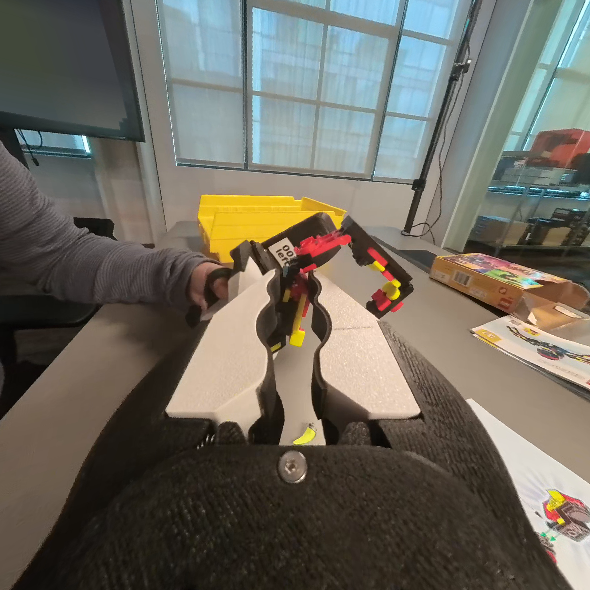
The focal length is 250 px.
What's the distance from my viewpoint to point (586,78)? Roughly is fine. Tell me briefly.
From where the picture was taken, point (586,78) is about 307 cm away.

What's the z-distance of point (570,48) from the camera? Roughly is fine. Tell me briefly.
Along the camera's viewing axis, point (570,48) is 288 cm out.

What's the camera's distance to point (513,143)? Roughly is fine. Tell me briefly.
From the lens, point (513,143) is about 326 cm away.

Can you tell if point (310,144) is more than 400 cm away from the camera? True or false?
false

